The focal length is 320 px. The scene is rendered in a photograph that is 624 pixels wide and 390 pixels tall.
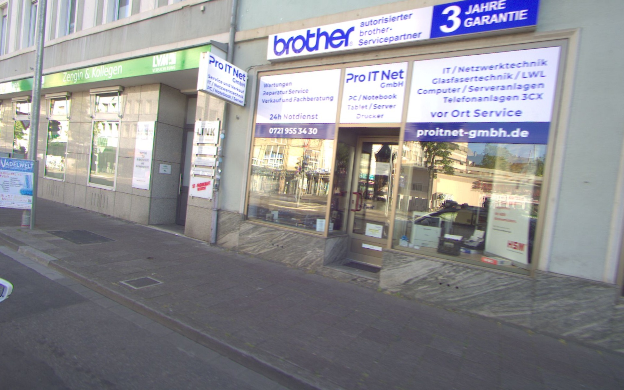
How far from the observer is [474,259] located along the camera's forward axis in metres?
4.37

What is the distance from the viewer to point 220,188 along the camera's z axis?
6.45m

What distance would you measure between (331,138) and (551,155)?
292 cm

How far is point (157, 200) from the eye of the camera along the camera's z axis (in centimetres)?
772

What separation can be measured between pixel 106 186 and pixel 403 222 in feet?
25.4

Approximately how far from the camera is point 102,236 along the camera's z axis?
6.17m

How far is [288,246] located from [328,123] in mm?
2084

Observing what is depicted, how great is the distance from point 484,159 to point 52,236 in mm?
12221

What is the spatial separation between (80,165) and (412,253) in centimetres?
958

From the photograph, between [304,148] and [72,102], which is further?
[72,102]

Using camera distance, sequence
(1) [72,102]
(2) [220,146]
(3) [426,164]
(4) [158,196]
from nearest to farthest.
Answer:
(2) [220,146]
(4) [158,196]
(1) [72,102]
(3) [426,164]

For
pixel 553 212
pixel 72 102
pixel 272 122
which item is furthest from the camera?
pixel 72 102

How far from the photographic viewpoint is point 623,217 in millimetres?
3411

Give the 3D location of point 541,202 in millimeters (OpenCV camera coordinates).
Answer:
(2674, -10, 3763)

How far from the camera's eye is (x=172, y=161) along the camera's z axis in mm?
7912

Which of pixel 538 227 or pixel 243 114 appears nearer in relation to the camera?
pixel 538 227

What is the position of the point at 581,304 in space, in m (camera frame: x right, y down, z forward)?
(2.94, 1.06, 3.51)

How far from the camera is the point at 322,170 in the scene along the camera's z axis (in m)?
9.01

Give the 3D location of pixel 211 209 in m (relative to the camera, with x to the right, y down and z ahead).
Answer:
(-2.07, 0.12, 6.52)

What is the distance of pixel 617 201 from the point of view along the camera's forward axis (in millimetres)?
3445

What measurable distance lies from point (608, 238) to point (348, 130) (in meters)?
3.61

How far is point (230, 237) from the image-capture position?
619 centimetres
